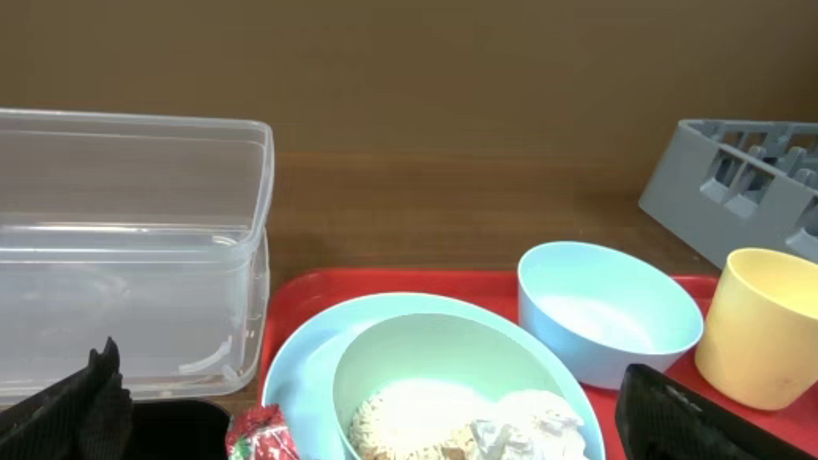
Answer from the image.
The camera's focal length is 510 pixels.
> In the wrist cam, what up/down offset separates the end effector's pointing axis from the crumpled tissue located at <530, 437>?
down by 10.4 cm
> am i left of the crumpled tissue located at <530, 437>
yes
> 3 cm forward along the gripper axis — would that still leave it short of the crumpled tissue located at <530, 437>?
yes
> How far from the tips of my gripper is the mint bowl located at <418, 350>?
21.2 cm
